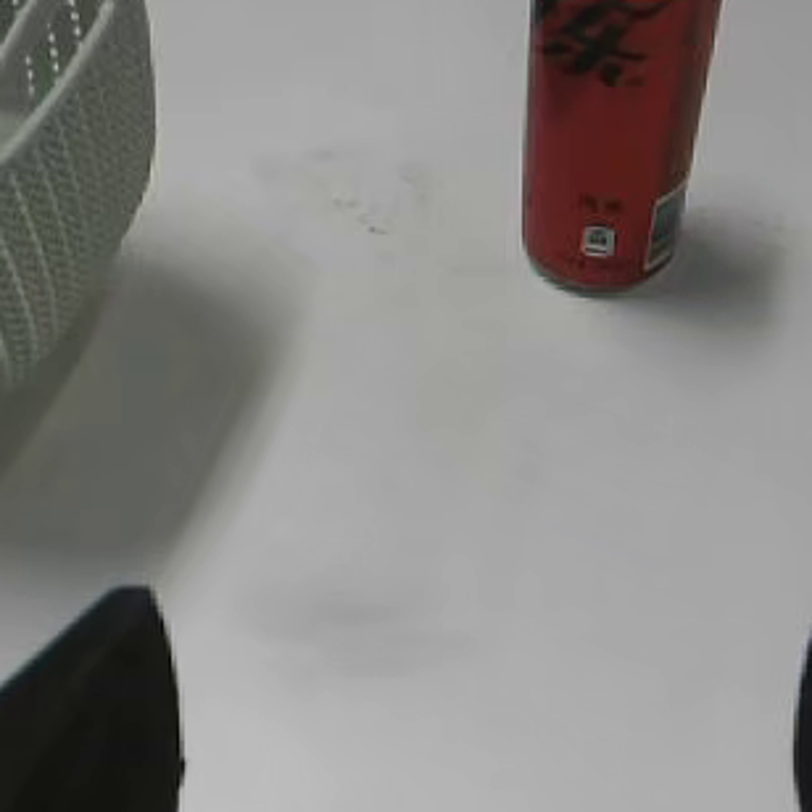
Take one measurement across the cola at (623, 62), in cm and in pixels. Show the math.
Actual span: about 5.2 cm
Edge pixels: (527, 58), (706, 67)
Apparent span = sqrt((706 - 527)^2 + (67 - 58)^2) = 179 px
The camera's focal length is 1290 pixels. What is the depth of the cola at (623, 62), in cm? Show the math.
Distance from the camera = focal length * actual span / apparent span = 1290 * 5.2 / 179 = 37.5 cm
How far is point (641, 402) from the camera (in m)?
0.41
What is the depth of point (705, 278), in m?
0.44
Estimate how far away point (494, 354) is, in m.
0.42
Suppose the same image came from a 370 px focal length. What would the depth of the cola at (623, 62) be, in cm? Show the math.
Distance from the camera = focal length * actual span / apparent span = 370 * 5.2 / 179 = 10.7 cm
